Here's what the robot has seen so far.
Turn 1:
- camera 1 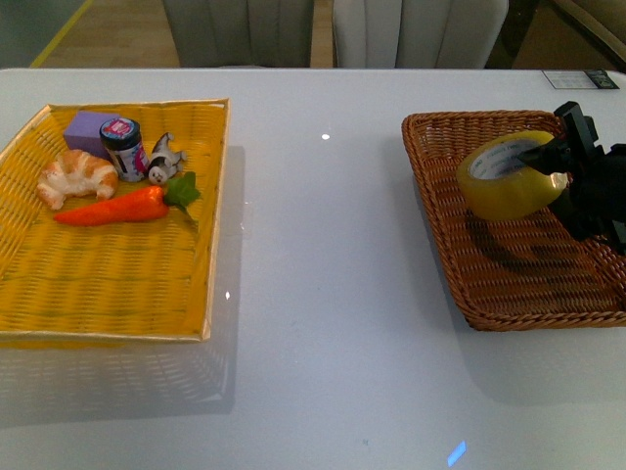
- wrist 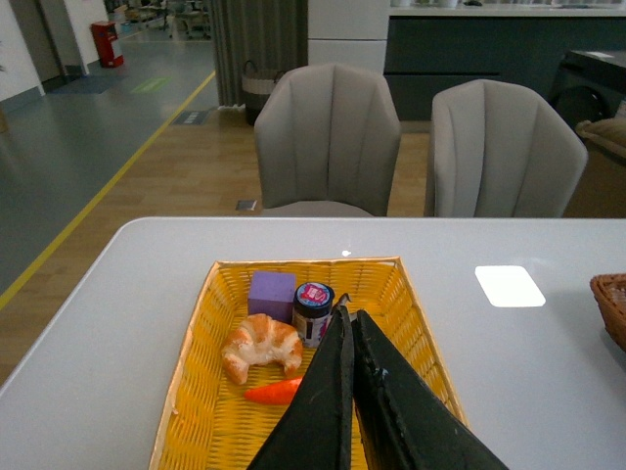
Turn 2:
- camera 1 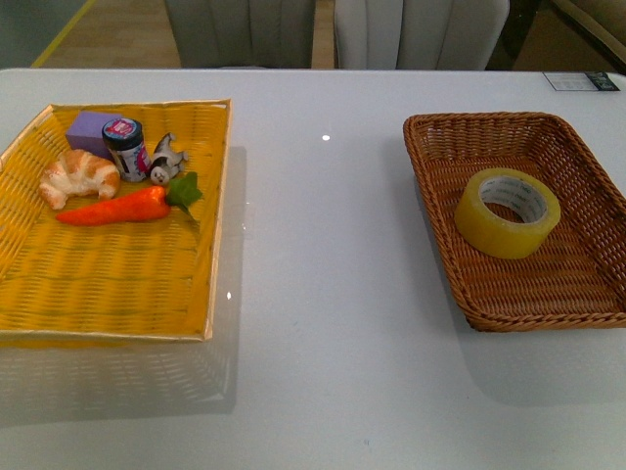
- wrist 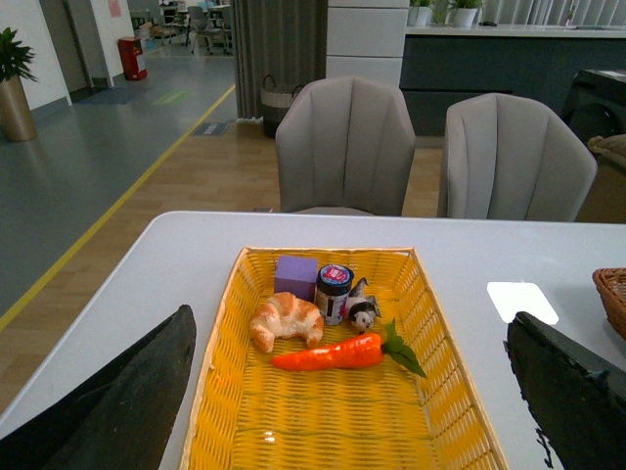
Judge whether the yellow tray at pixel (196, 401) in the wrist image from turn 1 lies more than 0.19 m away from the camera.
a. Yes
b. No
a.
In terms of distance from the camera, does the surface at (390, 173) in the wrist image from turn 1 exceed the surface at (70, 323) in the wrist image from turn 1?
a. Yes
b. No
a.
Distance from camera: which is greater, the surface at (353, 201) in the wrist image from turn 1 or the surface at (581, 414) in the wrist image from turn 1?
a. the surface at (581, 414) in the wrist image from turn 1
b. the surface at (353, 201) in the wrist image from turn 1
b.
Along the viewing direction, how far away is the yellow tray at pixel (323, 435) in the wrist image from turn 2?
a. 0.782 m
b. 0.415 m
b.
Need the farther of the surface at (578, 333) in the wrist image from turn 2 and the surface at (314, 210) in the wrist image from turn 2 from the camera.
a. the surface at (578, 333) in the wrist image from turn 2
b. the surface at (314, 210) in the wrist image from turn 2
b.
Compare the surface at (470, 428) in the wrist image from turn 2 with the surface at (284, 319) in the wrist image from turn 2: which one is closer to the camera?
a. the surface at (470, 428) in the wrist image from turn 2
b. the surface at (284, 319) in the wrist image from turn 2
a.
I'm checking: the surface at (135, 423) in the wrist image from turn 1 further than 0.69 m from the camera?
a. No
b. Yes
a.
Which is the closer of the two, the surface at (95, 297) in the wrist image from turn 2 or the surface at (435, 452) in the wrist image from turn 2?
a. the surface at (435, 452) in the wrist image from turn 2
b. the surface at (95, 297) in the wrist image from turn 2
a.
